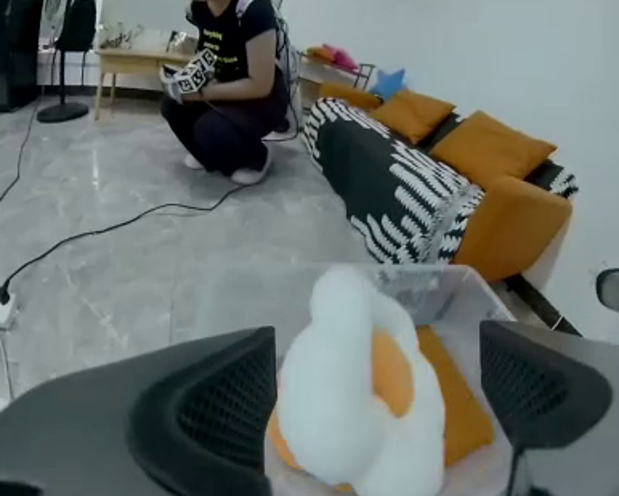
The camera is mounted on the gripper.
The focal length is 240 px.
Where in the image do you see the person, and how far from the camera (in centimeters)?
(222, 55), 79 centimeters
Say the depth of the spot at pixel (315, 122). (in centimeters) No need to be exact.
157 centimeters
